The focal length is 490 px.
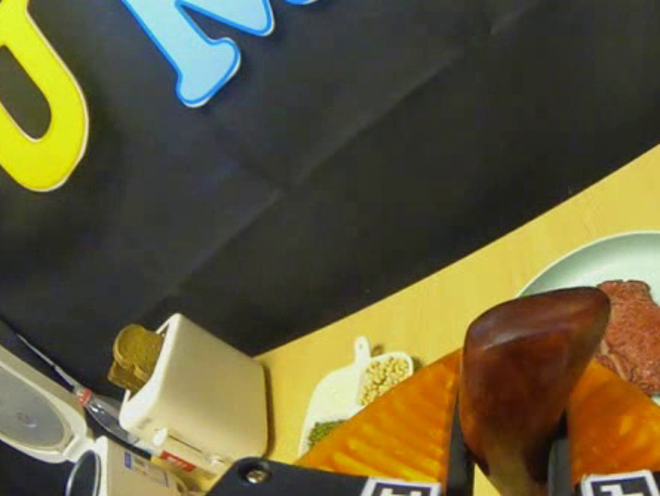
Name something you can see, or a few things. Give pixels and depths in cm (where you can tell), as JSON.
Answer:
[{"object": "spoon", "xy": [522, 366], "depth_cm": 8.0}, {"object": "cooker", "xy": [40, 440]}]

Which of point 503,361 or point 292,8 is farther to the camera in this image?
point 292,8

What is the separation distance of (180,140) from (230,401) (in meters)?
0.39

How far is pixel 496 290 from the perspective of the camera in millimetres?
433

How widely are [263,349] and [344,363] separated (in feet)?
1.09

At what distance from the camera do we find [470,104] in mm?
523

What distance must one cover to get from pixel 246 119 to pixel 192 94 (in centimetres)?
9.0

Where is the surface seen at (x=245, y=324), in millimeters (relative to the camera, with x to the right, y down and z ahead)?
(-152, 150, 814)

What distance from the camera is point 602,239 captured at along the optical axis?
32.3 centimetres

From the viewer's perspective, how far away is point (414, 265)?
0.68 metres

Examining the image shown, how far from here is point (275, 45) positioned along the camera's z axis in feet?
1.78

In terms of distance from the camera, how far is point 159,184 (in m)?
0.69

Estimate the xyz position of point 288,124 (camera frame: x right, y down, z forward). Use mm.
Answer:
(-58, -173, 595)

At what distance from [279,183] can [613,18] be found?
1.598 feet

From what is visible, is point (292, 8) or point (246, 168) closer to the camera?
point (292, 8)

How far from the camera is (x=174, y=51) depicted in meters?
0.57

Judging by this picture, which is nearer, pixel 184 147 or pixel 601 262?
pixel 601 262

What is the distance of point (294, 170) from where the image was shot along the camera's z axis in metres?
0.63
